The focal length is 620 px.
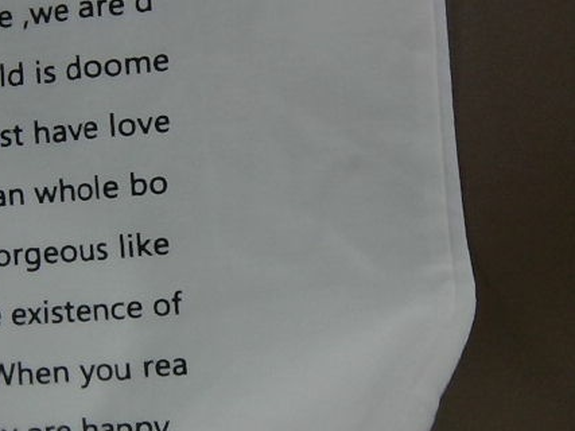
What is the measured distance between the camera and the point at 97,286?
222 millimetres

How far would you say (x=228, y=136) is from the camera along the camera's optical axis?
219 millimetres

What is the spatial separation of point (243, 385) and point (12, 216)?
103mm

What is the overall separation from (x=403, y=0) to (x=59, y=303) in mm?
162

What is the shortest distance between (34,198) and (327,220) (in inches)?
4.19

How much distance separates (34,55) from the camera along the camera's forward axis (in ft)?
0.730

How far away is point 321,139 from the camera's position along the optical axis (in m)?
0.219

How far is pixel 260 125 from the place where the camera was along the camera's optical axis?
0.219 m

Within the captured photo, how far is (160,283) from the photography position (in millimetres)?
221

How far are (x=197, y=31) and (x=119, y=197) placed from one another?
0.215 feet

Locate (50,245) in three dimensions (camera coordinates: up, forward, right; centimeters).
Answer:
(-1.1, 22.3, -8.6)

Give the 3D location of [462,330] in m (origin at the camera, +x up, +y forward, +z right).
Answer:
(-0.039, 0.215, 0.060)

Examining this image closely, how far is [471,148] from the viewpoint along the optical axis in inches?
8.66

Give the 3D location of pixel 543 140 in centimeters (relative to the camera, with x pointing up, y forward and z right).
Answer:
(2.6, 21.8, 8.9)

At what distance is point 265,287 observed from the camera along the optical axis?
0.719 feet

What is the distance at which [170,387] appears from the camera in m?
0.222

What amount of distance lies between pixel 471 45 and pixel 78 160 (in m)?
0.146

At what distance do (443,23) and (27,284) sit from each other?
174mm
